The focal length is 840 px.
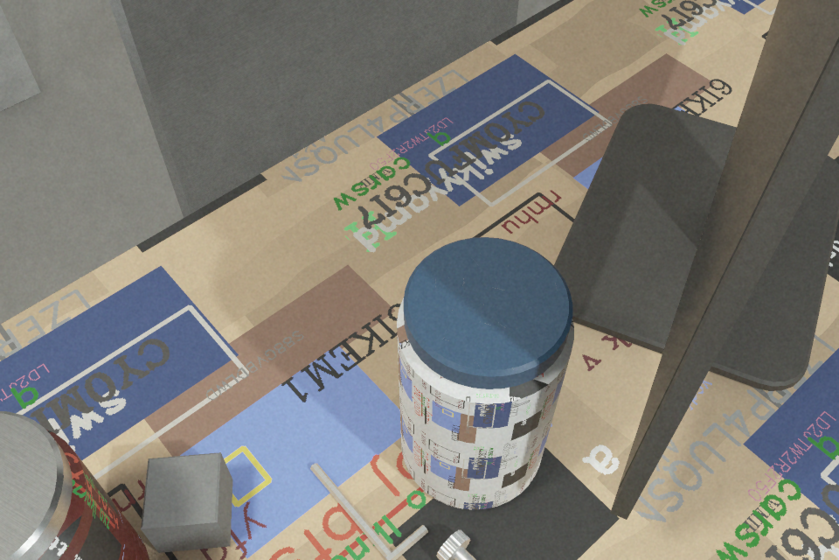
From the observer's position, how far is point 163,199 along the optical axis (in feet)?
5.636

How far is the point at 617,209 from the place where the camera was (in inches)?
23.43

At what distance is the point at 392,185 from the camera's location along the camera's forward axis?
2.042ft

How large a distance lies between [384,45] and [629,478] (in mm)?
1417

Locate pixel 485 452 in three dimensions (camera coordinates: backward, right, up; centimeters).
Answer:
(-40.9, 3.2, -8.4)

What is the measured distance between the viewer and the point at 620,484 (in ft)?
1.267

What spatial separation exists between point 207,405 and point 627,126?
1.227 ft

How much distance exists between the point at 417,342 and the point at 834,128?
208mm

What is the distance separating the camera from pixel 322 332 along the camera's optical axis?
0.546 metres

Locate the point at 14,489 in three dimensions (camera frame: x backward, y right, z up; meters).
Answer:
(-0.340, -0.164, -0.085)

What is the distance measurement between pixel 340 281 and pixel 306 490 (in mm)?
149

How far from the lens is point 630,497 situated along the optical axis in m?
0.372

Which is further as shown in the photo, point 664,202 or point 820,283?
point 664,202

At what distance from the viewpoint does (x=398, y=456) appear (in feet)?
1.621

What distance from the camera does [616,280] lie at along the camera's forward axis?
0.558m

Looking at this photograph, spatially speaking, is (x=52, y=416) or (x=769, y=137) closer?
(x=769, y=137)

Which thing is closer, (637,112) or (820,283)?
(820,283)
